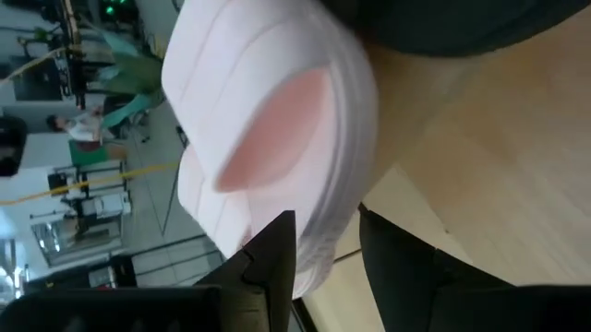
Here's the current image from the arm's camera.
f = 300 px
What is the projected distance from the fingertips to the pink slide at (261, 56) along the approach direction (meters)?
0.046 m
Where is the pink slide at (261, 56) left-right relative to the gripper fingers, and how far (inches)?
1.0 in to the left
